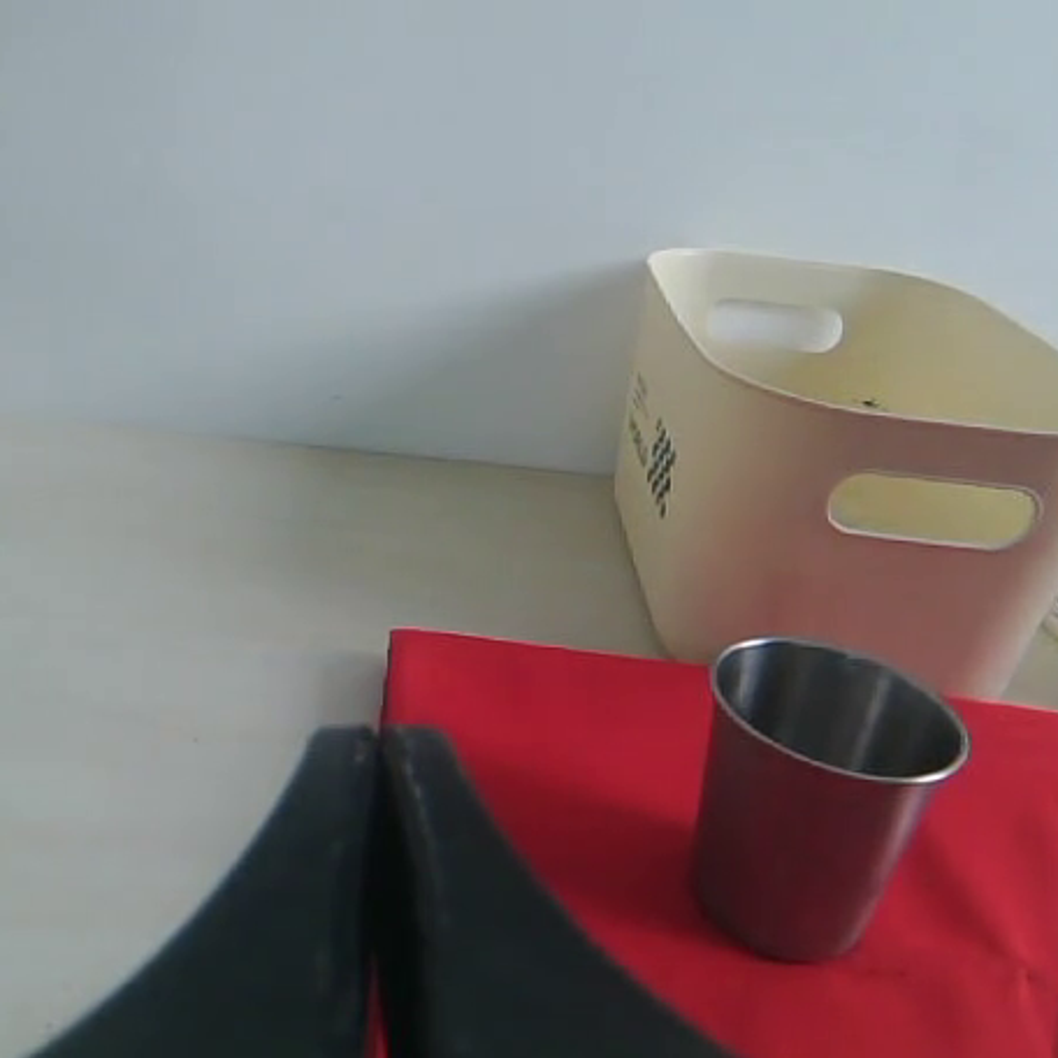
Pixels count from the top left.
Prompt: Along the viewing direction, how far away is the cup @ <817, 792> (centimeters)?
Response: 32.9 centimeters.

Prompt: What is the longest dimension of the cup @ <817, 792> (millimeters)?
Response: 99 millimeters.

